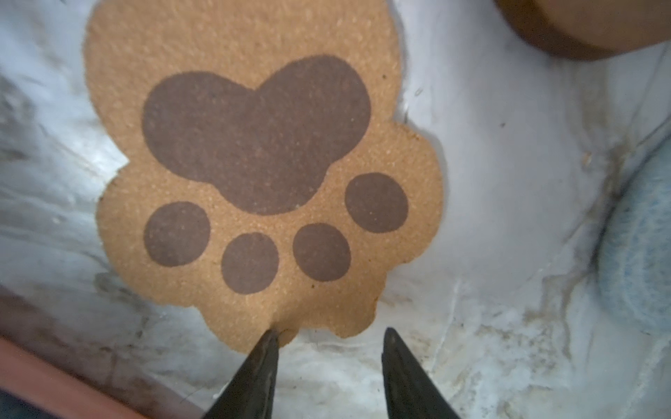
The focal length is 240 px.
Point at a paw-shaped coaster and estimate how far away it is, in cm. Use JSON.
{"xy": [254, 145], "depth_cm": 7.3}
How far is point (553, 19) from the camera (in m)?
0.068
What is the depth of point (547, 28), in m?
0.071
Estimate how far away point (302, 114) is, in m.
0.072
